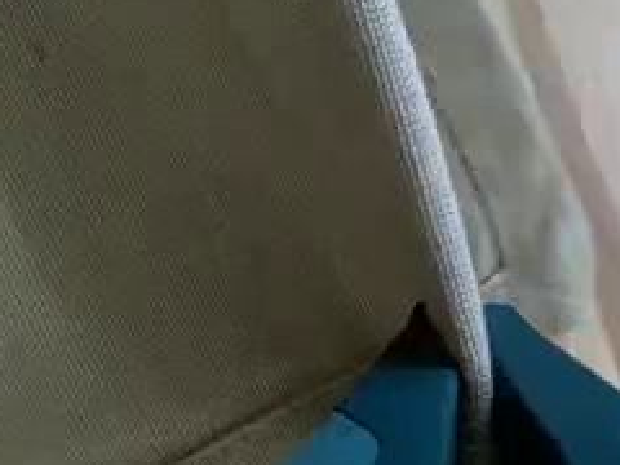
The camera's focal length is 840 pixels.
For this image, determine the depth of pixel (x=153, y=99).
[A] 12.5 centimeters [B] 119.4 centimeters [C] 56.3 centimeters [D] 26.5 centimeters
[A] 12.5 centimeters

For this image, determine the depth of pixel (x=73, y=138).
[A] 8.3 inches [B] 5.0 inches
[B] 5.0 inches

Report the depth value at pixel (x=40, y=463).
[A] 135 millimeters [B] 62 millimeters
[A] 135 millimeters

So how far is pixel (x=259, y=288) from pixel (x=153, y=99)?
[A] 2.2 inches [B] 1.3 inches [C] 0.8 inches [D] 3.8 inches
[B] 1.3 inches

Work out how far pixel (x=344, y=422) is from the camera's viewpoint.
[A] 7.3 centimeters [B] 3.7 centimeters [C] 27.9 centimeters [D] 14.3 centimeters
[A] 7.3 centimeters

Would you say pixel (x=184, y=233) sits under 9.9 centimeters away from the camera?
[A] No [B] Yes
[A] No

